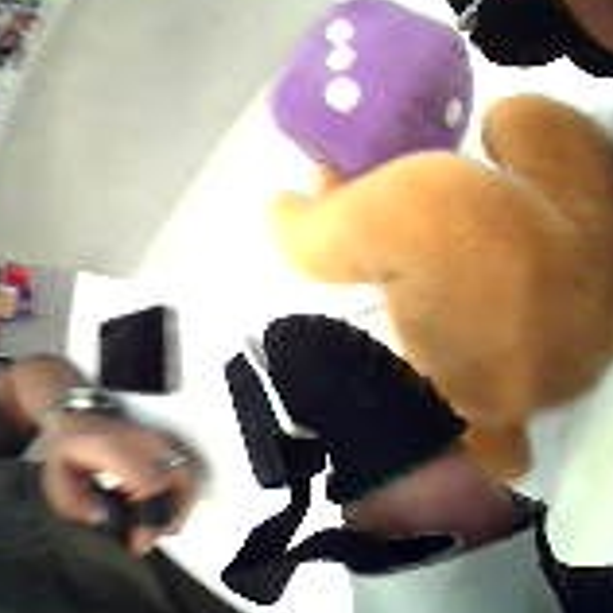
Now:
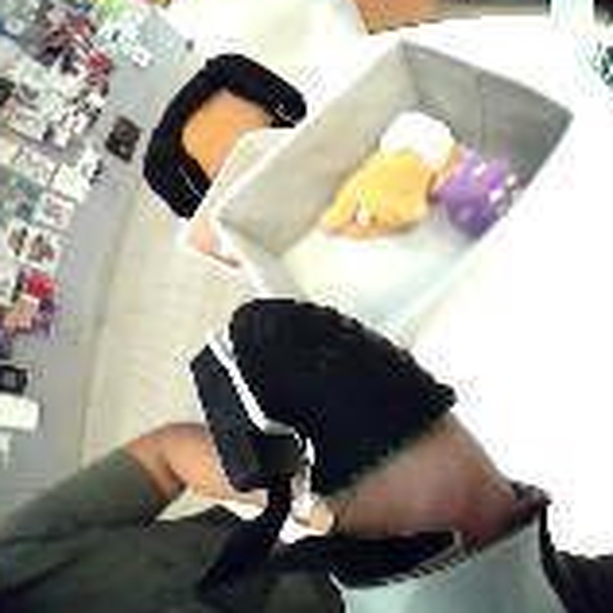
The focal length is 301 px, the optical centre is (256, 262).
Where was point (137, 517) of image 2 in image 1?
out of view
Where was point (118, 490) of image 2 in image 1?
out of view
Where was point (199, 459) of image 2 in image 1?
[15, 385]
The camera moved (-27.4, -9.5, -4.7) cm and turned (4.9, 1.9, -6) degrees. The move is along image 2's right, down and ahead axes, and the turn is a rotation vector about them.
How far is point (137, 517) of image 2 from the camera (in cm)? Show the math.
Match in image 1: out of view, so can't triangulate
Depth: about 29.8 cm
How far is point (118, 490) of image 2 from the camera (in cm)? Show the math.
Match in image 1: out of view, so can't triangulate
Depth: about 30.4 cm
